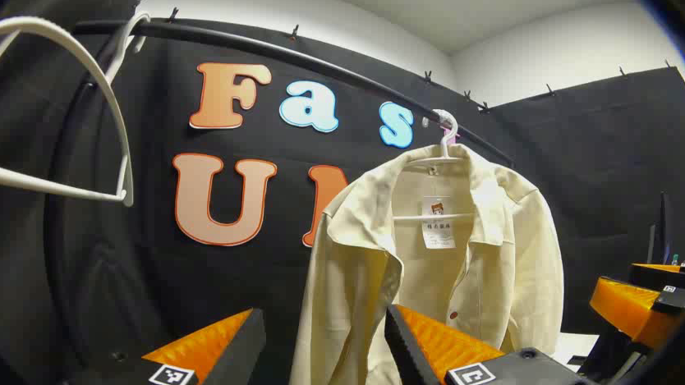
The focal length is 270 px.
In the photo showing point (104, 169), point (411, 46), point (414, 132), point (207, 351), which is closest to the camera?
point (207, 351)

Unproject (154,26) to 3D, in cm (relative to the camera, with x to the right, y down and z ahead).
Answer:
(-19.2, -19.8, 16.5)

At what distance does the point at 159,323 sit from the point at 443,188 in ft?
3.051

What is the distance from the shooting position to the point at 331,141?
100.2cm

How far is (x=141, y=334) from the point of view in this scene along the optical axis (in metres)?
0.552

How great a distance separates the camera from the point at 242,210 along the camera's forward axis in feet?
2.558

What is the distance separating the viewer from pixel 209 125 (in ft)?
2.598

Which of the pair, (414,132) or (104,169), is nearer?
(104,169)

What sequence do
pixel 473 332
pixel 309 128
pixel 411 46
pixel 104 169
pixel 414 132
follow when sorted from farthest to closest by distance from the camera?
pixel 411 46 → pixel 414 132 → pixel 309 128 → pixel 104 169 → pixel 473 332

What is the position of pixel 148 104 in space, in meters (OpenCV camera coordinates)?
(-0.685, -0.358, 0.697)

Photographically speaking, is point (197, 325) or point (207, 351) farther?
point (197, 325)

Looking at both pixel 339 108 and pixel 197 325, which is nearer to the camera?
pixel 197 325

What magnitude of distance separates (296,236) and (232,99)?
61.0cm

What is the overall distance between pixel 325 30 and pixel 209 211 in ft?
7.093

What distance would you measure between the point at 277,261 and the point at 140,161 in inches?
23.38

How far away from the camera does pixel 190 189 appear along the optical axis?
721 millimetres

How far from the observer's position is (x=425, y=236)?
382 millimetres

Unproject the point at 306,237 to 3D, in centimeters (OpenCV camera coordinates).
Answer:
(-11.7, 17.0, 85.1)

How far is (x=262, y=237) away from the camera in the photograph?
0.789 m

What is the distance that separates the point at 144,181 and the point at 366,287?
76.8 cm

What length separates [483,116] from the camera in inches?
68.35

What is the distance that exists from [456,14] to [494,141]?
206.7 centimetres

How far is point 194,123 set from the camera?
2.520ft
